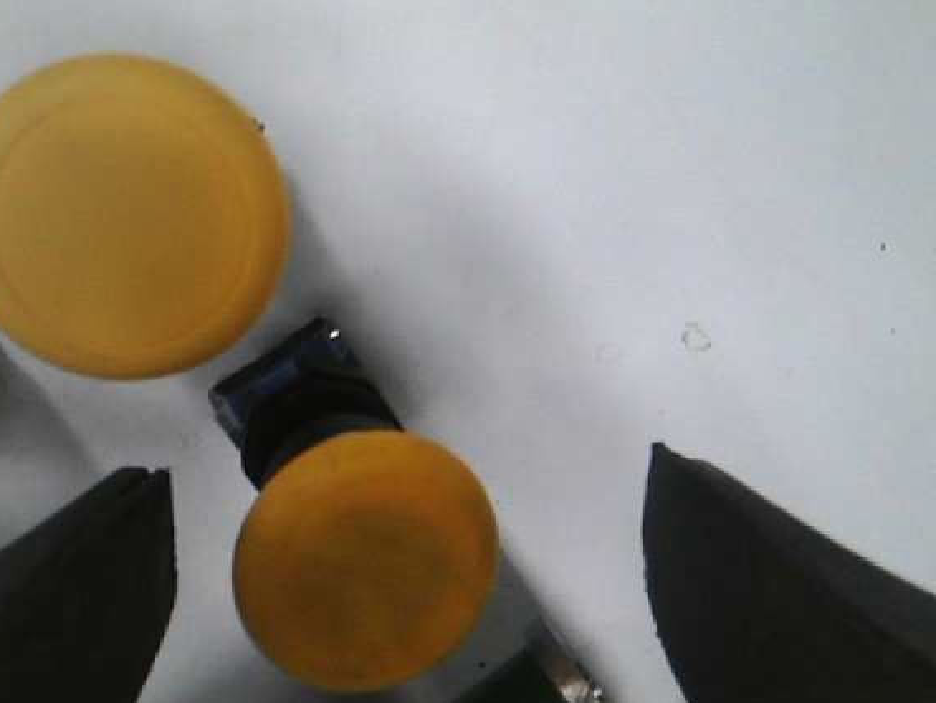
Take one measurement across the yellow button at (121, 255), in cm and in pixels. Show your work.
Physical size ~ 3.8 cm
Endpoints: (121, 55), (121, 377)
Apparent size = 377 - 55 = 322 px
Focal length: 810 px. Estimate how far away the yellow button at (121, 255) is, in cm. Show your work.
Depth = focal length * physical size / apparent size = 810 * 3.8 / 322 = 9.6 cm
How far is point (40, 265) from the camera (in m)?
0.094
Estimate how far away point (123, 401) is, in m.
0.175
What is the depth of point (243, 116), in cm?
9.8
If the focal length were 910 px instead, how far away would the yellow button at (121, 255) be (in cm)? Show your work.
Depth = focal length * physical size / apparent size = 910 * 3.8 / 322 = 10.7 cm
